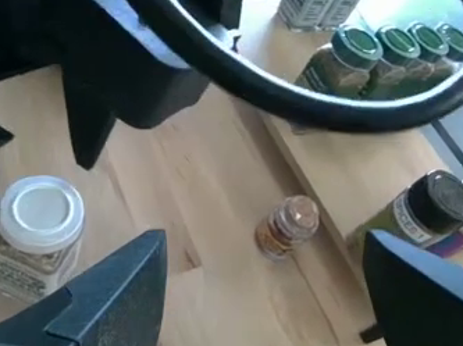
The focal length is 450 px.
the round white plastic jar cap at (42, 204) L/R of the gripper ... Left
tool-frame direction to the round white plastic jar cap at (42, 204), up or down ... Down
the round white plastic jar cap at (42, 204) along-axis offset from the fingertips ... 13.1 centimetres
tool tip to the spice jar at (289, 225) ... 27.2 centimetres
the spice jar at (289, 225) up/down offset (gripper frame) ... Down 11.9 centimetres
